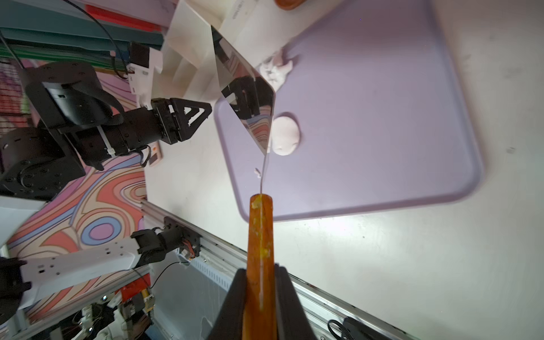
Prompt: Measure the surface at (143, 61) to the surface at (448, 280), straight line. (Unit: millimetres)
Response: 526 mm.

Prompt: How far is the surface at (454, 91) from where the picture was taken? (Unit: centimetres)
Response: 21.4 cm.

